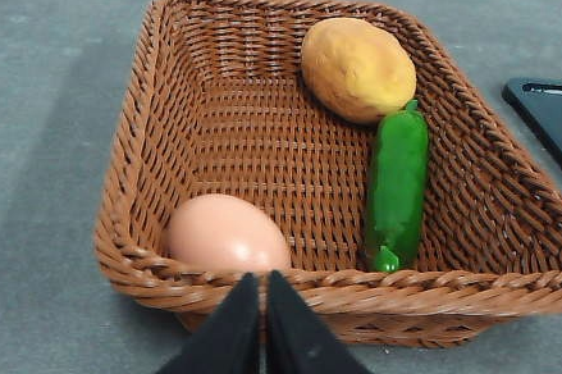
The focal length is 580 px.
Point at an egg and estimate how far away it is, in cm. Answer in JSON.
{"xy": [218, 231], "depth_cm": 23.9}
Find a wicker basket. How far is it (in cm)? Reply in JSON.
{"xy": [220, 117], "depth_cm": 39.3}
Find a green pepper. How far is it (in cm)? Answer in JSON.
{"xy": [397, 177], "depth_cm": 30.2}
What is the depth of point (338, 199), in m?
0.331
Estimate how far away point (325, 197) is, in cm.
33.1
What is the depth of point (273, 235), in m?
0.244
